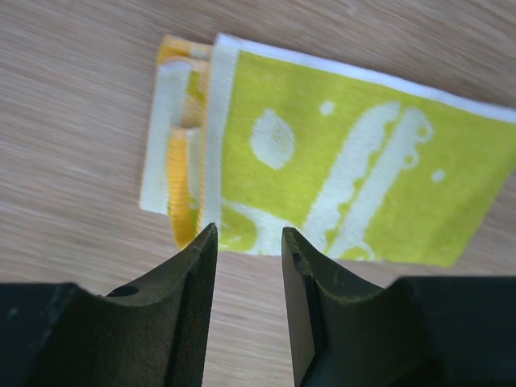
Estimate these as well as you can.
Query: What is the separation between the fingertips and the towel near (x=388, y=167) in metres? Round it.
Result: 0.13 m
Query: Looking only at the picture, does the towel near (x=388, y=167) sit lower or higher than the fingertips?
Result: higher
